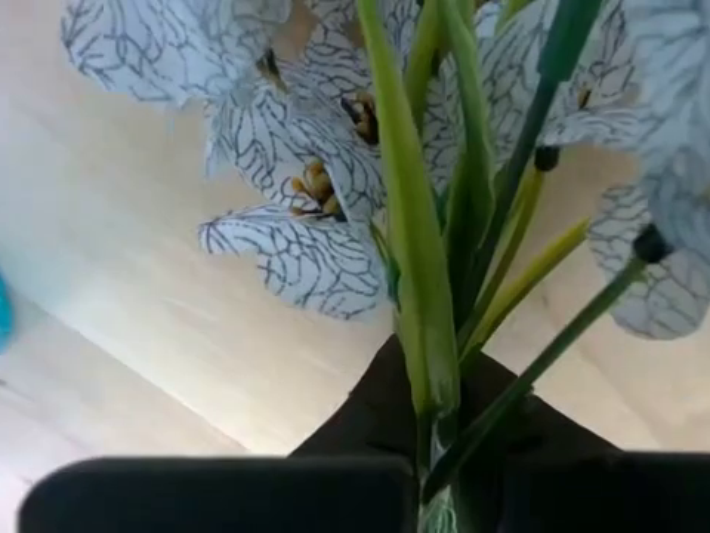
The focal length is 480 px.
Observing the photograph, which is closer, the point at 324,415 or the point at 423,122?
the point at 423,122

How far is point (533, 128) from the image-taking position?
2.97 inches

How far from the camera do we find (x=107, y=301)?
0.394 feet

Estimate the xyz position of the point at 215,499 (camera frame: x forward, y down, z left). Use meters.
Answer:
(0.036, 0.017, 0.010)

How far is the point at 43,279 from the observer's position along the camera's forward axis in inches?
4.79

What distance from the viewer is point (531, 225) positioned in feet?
0.296

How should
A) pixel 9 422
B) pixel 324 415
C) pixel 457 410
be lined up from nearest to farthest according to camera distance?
pixel 457 410, pixel 324 415, pixel 9 422

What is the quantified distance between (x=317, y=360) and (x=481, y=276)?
47 millimetres

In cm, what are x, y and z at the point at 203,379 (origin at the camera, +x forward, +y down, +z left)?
(12.6, 2.9, 3.9)

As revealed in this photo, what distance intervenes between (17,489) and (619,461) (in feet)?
0.682

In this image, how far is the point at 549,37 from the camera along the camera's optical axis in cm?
7.1

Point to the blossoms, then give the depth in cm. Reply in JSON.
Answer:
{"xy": [306, 193], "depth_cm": 8.9}

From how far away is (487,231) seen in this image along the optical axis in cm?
8.2

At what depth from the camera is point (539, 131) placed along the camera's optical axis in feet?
0.249

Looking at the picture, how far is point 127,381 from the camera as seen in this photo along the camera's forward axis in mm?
133

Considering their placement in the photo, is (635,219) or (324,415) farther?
(324,415)

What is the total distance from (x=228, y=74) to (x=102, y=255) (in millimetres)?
56

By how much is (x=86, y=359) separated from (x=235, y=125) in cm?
8.4
